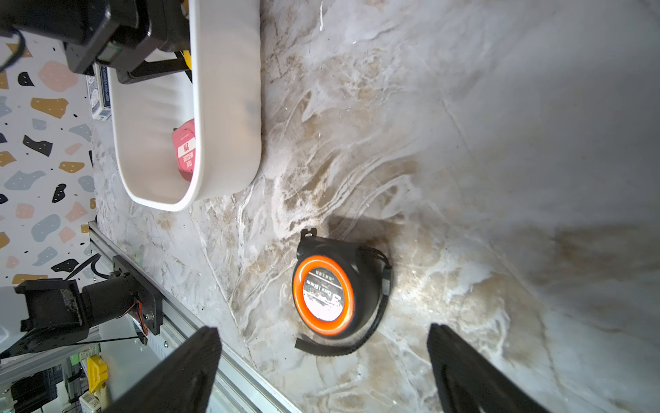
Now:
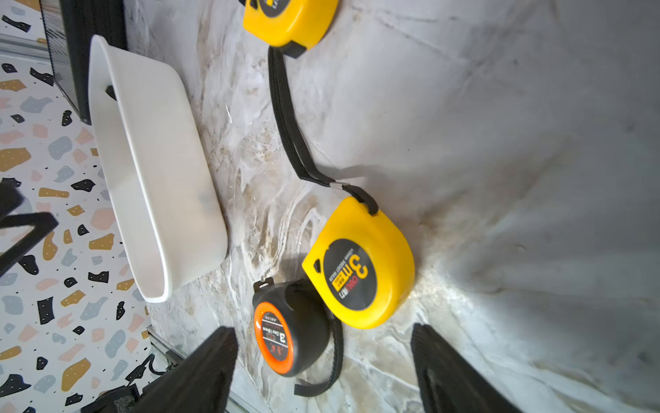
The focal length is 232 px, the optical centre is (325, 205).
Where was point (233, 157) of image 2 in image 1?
[306, 75]
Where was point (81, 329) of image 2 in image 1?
[4, 199]
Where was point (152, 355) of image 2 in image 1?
[95, 256]
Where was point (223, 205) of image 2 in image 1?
[265, 126]
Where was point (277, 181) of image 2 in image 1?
[365, 126]
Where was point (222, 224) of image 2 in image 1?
[259, 147]
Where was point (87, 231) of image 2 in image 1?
[31, 84]
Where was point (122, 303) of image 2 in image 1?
[63, 185]
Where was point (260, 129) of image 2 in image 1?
[366, 56]
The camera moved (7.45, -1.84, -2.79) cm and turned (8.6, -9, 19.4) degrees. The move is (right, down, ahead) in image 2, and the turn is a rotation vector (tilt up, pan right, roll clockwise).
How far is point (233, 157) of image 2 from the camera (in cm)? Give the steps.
Match in image 1: (306, 75)
Lens distortion: small, but non-square pixels can throw off triangulation
Estimated depth ~ 21.8 cm
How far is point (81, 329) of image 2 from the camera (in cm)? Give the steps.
Match in image 1: (4, 199)
Lens distortion: small, but non-square pixels can throw off triangulation
Estimated depth ~ 57.8 cm
